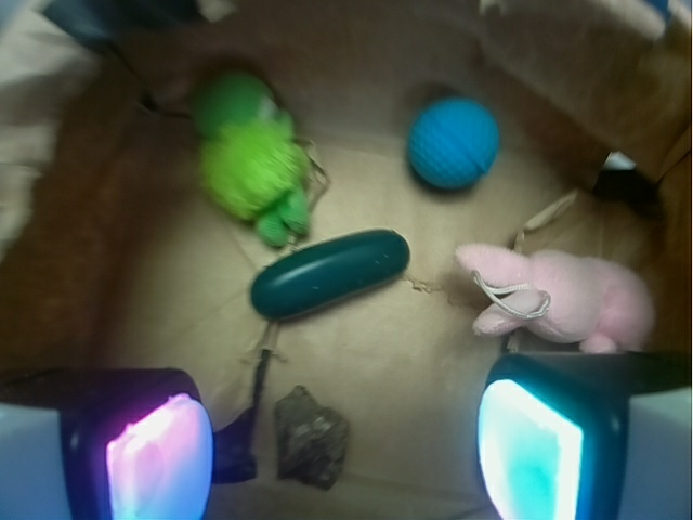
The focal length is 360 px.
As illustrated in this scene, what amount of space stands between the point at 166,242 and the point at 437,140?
134mm

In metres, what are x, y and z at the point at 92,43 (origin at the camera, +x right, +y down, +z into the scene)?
(-0.056, -0.052, 0.078)

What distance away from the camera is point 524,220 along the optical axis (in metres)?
0.18

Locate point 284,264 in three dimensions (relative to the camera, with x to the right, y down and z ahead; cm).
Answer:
(-1.8, 0.0, 14.7)

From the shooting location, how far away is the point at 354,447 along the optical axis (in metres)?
0.16

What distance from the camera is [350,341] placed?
6.50 inches

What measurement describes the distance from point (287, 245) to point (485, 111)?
107 mm

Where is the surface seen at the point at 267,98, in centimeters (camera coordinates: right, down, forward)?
(-2.6, -7.1, 14.9)

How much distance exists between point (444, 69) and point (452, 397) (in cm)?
14.8

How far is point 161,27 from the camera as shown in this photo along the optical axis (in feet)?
0.29

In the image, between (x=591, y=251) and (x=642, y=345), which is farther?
(x=591, y=251)

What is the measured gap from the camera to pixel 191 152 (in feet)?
0.58

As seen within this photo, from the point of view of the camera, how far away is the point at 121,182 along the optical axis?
170 millimetres

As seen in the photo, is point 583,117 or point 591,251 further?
point 591,251

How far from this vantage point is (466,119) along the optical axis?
0.15m

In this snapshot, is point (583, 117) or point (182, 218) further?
point (182, 218)

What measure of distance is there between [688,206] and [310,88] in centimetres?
16.5

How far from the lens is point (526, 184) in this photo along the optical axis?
17.9 cm

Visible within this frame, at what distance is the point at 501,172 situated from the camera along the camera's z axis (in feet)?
0.59

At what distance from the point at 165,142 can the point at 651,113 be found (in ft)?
0.68

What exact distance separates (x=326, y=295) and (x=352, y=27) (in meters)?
0.11
